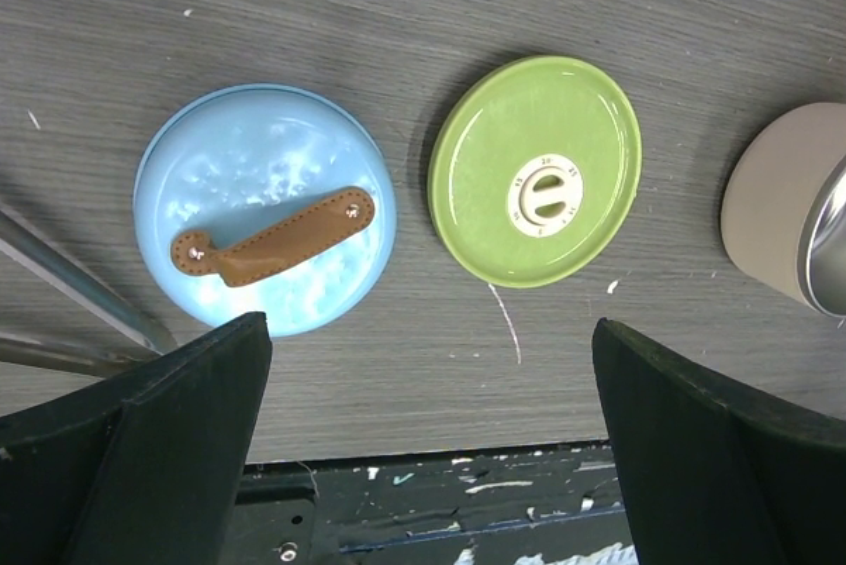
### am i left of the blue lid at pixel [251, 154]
no

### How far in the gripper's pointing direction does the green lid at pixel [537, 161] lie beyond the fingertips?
5.1 inches

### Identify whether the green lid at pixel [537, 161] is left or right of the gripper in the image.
right

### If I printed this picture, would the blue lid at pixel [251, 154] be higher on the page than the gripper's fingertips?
yes

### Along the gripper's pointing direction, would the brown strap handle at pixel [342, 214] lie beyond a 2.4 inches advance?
yes

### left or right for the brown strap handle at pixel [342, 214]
left

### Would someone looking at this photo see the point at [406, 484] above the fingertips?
no

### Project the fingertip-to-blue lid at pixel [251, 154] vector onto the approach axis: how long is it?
3.3 inches

